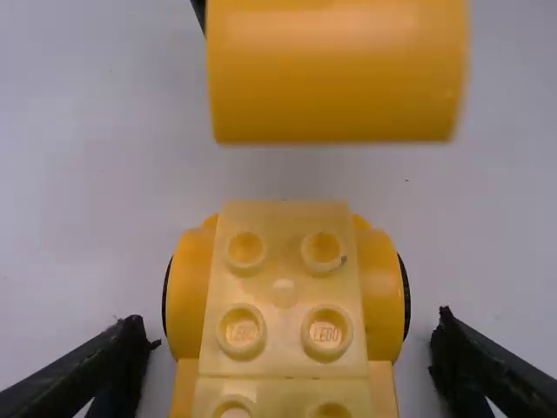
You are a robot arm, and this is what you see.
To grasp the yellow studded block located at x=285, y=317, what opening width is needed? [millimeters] 32 millimeters.
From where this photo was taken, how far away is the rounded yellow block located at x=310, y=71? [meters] 0.047 meters.
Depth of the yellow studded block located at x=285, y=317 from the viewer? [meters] 0.069 meters.
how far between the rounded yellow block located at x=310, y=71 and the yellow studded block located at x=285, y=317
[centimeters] 4.6 centimeters.
